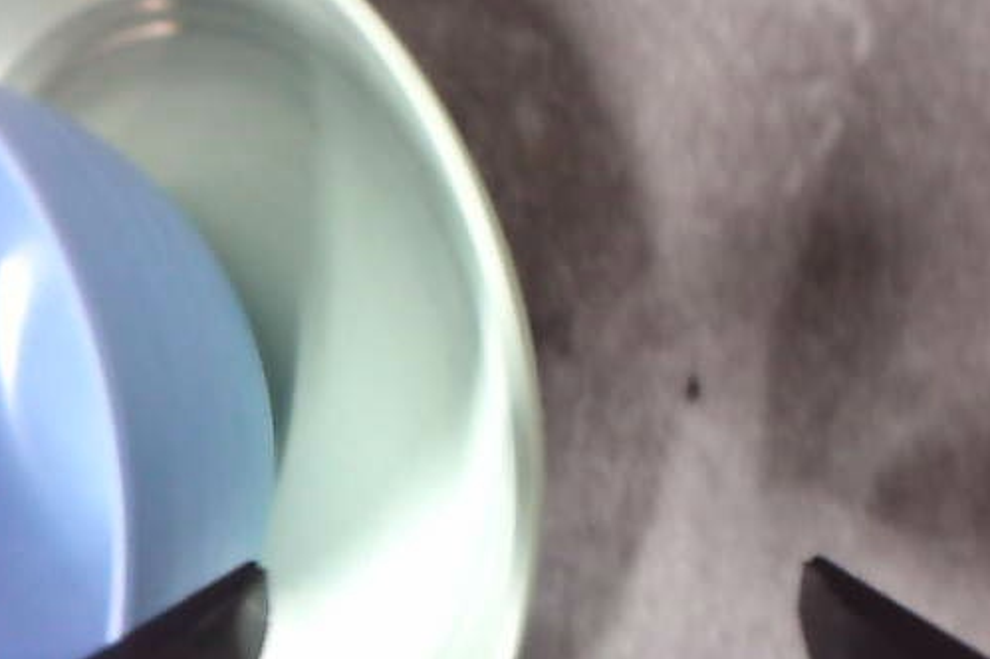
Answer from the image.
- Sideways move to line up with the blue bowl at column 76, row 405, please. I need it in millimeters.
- 101 mm to the left.
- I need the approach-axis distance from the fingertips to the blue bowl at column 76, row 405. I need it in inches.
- Around 3 in.
